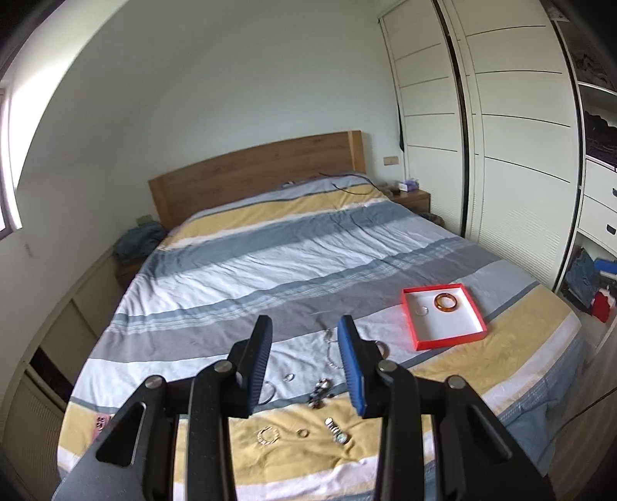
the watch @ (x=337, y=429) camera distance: 0.37 meters
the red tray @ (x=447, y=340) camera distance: 0.47 meters
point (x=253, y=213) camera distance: 1.53 meters
